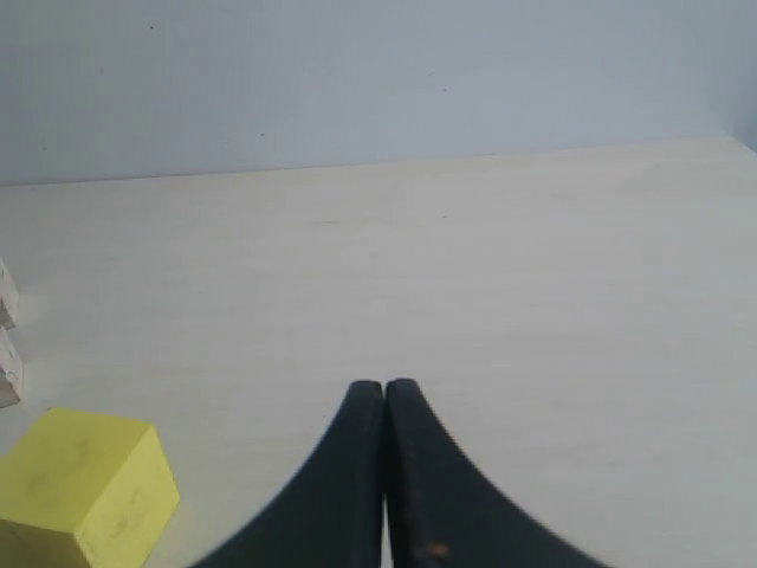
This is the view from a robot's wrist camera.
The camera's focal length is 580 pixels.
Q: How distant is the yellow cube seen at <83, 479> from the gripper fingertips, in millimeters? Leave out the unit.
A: 201
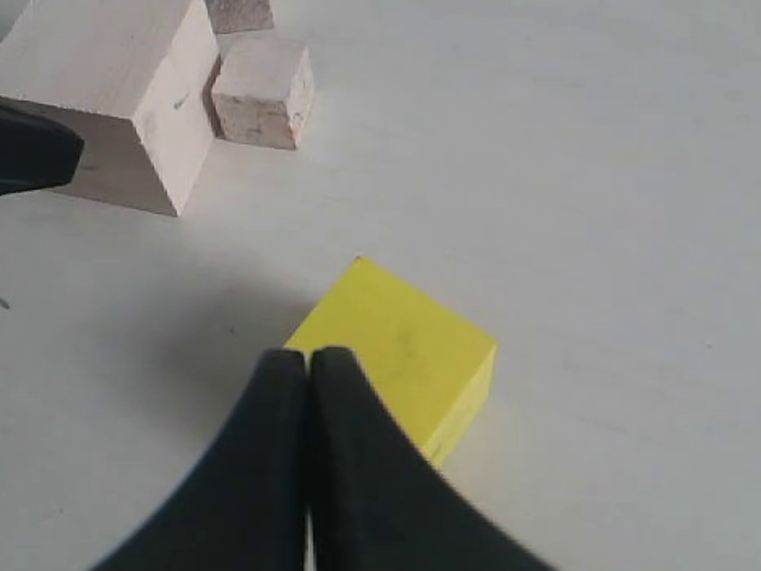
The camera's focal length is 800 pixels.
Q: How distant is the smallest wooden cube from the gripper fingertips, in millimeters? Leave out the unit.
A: 274
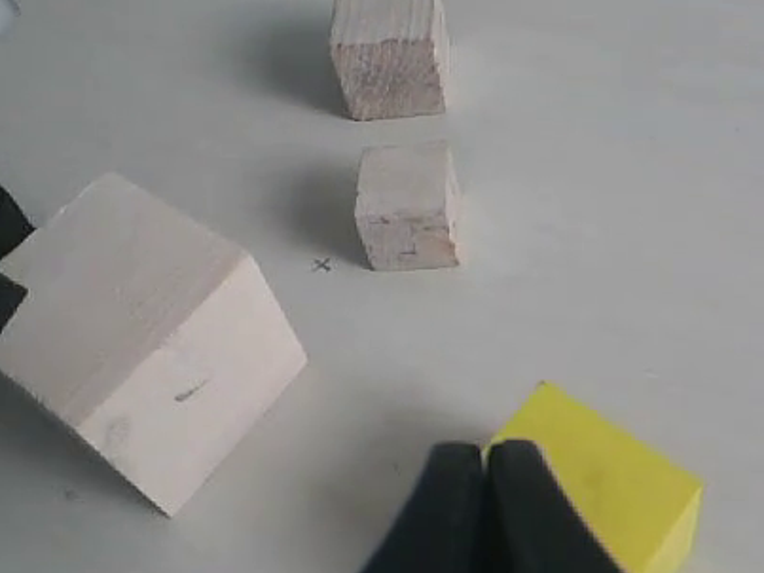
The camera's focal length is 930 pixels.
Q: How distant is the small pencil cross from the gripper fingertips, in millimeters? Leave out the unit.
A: 312
